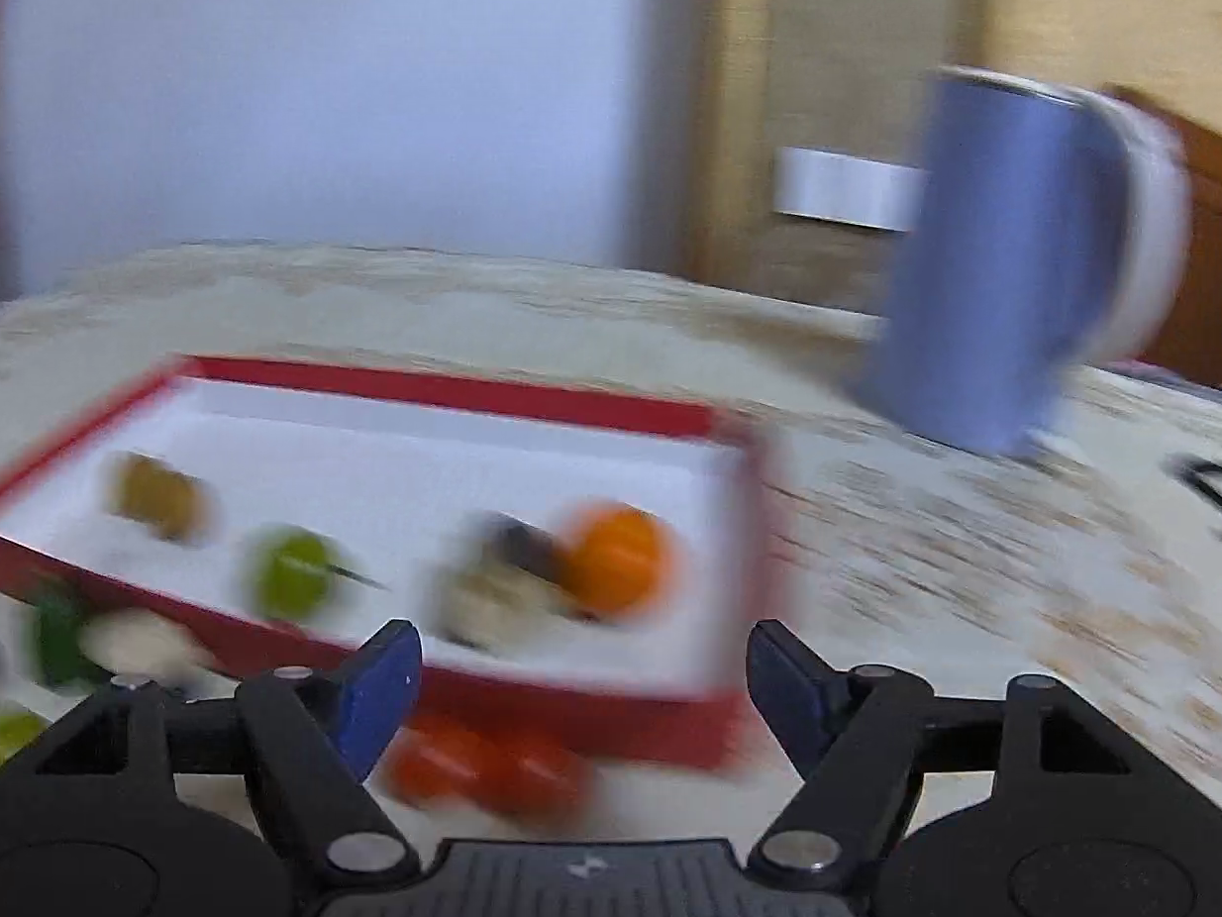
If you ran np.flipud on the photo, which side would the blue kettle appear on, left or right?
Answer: right
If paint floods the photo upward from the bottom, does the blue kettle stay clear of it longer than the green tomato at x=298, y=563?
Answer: yes
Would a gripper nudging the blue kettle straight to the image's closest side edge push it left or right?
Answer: right
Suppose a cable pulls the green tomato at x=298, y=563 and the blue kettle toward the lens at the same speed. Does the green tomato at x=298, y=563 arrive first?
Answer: yes
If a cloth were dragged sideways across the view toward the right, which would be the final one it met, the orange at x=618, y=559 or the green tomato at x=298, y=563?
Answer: the orange
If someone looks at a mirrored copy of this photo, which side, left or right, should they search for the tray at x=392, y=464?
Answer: right
